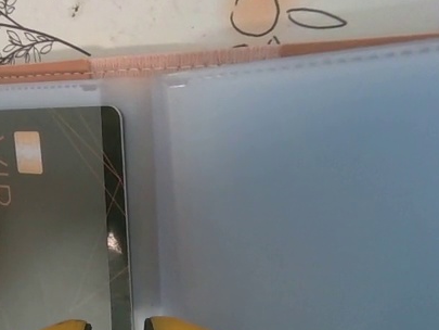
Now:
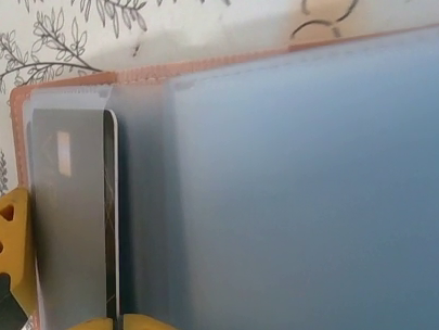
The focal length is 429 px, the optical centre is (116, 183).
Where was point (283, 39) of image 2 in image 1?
[228, 5]
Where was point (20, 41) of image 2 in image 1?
out of view
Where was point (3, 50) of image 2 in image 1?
out of view
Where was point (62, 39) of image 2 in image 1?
out of view
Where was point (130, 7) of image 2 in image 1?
out of view
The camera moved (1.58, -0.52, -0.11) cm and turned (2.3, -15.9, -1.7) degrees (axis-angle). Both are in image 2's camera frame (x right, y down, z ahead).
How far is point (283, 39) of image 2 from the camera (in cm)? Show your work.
Match in image 1: (228, 5)
Lens distortion: small
Corrected for the turn = (228, 5) rotated by (-2.3, 15.9, 1.7) degrees = (372, 10)
Parallax in x = 372 − 283 = 89 px
Pixels from centre = 372 − 116 = 256 px
Depth = (focal length × move right − pixels from centre × move ahead) / parallax = (429 × 1.58 − 256 × (-0.11)) / 89 = (677.82 − (-28.16)) / 89 = 705.98 / 89 = 7.9 cm
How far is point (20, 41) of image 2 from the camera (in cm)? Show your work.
Match in image 1: out of view, so can't triangulate
Depth by eye ≈ 14.4 cm
